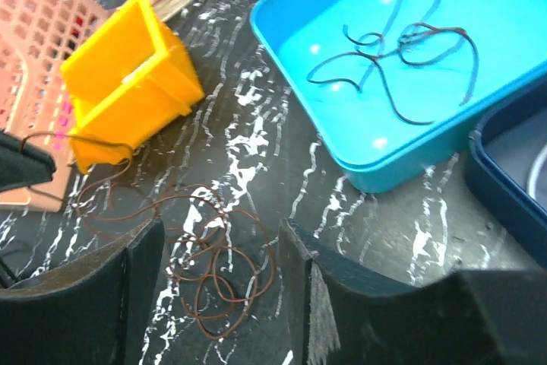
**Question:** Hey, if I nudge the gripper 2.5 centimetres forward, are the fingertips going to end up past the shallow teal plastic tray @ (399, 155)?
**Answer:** No

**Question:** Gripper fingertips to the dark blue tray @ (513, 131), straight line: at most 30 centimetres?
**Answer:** Yes

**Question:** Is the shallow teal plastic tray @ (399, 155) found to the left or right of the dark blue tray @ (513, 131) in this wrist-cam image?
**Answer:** Left

